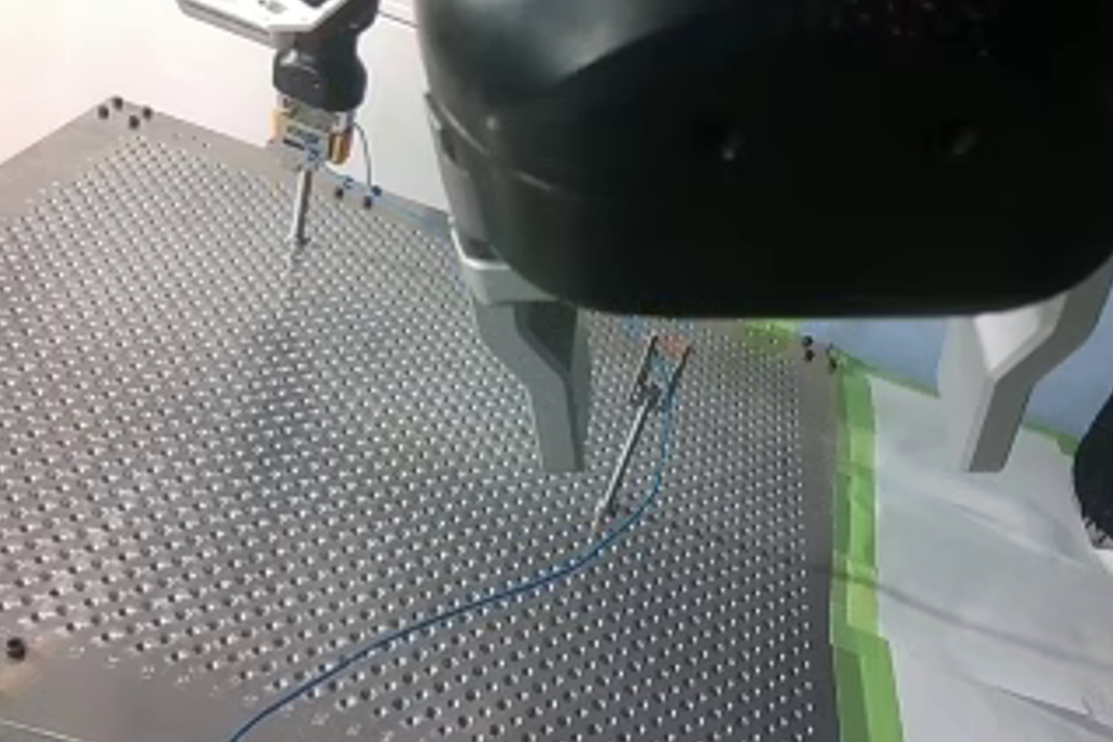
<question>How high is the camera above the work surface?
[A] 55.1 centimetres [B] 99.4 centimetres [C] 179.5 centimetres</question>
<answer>[A] 55.1 centimetres</answer>
